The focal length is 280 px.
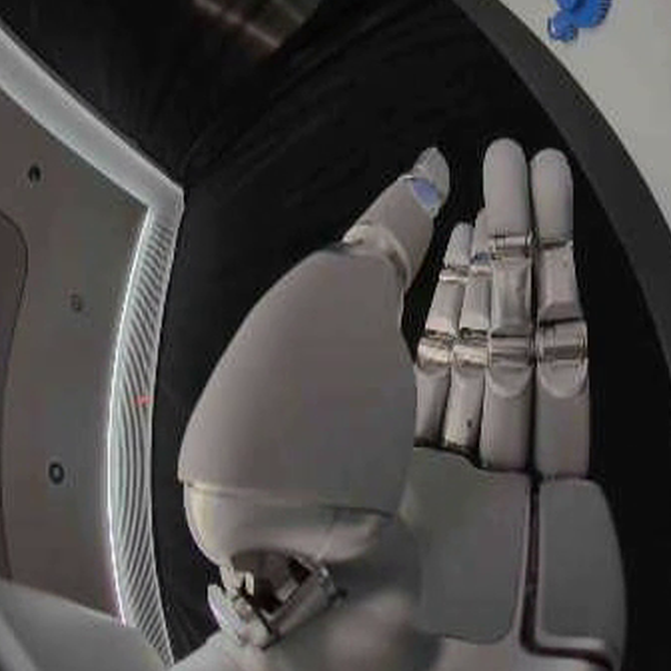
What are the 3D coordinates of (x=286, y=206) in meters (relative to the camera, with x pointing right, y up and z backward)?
(-0.209, 0.411, -1.046)

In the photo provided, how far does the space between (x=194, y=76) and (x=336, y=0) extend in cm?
83.6

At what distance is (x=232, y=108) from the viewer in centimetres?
130.7

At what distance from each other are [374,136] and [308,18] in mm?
673

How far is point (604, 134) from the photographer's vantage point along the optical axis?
12.3cm

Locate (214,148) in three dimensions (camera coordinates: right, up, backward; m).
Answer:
(-0.830, 0.934, -1.525)

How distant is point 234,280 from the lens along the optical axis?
3.829ft

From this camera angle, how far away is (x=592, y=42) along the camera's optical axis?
8.2 centimetres

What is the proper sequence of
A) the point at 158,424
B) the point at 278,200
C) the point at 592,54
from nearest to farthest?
the point at 592,54 < the point at 278,200 < the point at 158,424

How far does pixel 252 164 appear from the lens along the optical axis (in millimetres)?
1269

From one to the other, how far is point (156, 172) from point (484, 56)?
2.089m

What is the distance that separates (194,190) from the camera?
166.7 cm

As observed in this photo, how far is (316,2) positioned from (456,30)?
643 millimetres

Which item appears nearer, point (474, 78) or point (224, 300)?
point (474, 78)

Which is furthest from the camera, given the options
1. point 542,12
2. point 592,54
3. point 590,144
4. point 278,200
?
point 278,200

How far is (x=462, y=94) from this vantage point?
67.1 cm

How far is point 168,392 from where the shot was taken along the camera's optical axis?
4.613 feet

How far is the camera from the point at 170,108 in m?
1.261

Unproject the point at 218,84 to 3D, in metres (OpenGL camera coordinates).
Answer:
(-0.703, 1.065, -1.178)

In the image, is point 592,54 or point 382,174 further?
point 382,174

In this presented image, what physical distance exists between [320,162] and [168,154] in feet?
4.370

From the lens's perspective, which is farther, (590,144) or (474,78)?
(474,78)

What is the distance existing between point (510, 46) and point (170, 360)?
1737mm
